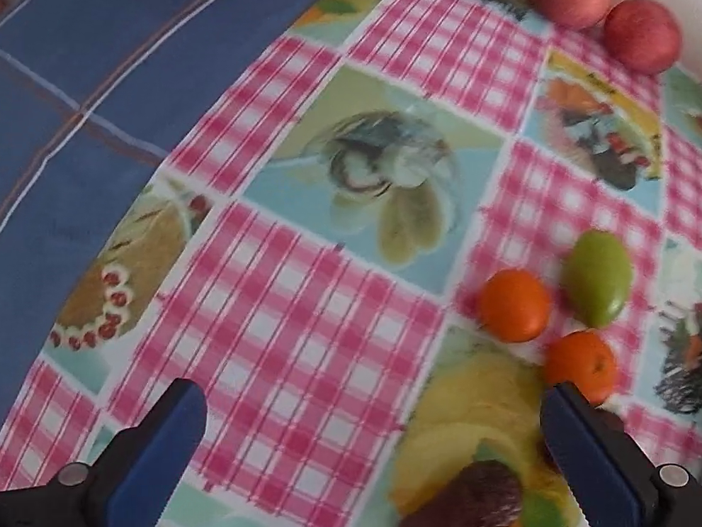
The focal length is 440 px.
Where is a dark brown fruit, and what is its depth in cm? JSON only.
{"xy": [479, 503], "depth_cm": 15.3}
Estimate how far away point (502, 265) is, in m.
0.23
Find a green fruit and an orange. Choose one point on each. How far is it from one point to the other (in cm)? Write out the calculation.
Green fruit: at (597, 272), depth ≈ 19.9 cm
Orange: at (514, 304), depth ≈ 18.8 cm
Difference across the image ≈ 5.2 cm
Depth difference = 19.9 - 18.8 = 1.1 cm
Distance = sqrt(difference across the image^2 + depth difference^2) = sqrt(5.2^2 + 1.1^2) = 5.3 cm
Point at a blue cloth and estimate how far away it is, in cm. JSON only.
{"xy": [10, 189], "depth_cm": 19.6}
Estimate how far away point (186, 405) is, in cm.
9.3
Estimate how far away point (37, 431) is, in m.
0.15
